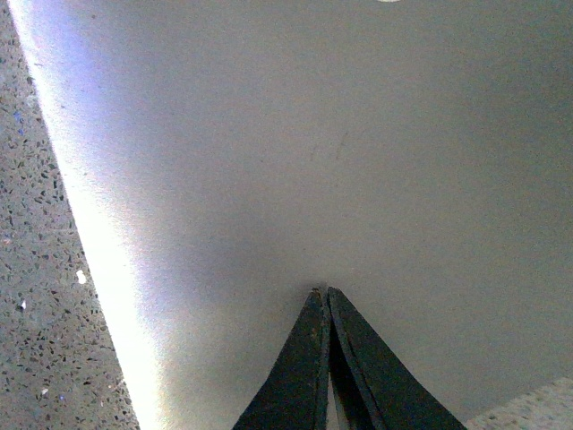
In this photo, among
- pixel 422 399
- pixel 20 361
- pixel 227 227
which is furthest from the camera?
pixel 20 361

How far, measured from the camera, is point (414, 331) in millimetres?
109

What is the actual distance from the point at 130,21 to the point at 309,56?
5.3cm

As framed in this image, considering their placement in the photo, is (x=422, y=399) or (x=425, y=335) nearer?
(x=422, y=399)

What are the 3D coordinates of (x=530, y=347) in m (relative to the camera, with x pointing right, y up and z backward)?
(0.078, -0.041, -0.113)

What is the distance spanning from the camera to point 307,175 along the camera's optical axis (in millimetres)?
106

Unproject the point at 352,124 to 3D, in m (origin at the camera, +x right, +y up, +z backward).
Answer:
(0.019, 0.028, -0.107)

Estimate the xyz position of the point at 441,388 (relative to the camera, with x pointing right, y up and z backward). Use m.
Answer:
(0.049, -0.053, -0.112)

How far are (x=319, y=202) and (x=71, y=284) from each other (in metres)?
0.09

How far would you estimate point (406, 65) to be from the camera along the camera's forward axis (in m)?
0.11

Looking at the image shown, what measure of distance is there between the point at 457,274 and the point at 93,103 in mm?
122

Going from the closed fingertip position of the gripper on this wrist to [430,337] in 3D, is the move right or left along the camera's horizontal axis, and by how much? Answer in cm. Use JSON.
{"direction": "right", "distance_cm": 3.6}

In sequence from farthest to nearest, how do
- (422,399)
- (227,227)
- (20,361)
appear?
(20,361), (227,227), (422,399)

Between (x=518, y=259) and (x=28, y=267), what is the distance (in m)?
0.17

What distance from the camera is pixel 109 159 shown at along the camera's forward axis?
10.7 centimetres

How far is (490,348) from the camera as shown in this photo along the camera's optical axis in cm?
11.2

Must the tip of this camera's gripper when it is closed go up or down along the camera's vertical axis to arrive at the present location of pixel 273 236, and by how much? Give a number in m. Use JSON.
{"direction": "up", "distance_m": 0.018}

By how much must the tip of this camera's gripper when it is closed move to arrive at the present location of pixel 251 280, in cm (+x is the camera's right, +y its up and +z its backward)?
(-1.9, 0.4, -0.6)

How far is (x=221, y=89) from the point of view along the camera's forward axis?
104 mm

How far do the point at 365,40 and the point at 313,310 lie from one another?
0.08m

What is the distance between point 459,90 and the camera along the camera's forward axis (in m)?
0.11

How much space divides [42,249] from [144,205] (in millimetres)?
47

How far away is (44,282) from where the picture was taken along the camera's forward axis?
0.12 meters

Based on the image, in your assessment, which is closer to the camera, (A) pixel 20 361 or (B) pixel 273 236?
(B) pixel 273 236

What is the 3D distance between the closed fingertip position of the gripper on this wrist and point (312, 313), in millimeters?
17

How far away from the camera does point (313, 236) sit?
107mm

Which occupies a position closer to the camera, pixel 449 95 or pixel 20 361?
pixel 449 95
